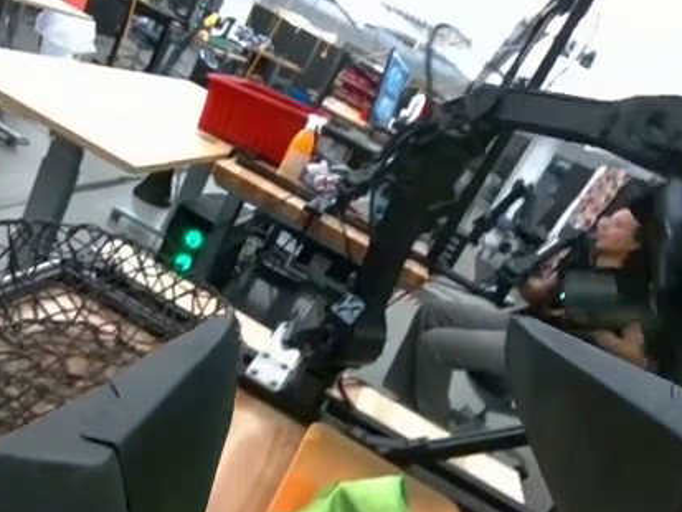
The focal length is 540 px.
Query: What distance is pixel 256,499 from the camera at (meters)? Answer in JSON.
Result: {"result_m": 0.553}
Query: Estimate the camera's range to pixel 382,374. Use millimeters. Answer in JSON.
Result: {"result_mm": 2243}
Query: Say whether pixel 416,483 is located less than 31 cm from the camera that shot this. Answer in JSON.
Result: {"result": false}
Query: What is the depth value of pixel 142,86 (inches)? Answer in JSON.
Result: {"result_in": 90.4}
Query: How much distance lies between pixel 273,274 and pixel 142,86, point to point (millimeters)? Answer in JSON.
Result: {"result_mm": 1124}
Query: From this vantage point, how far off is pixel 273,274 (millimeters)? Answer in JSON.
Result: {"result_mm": 2855}
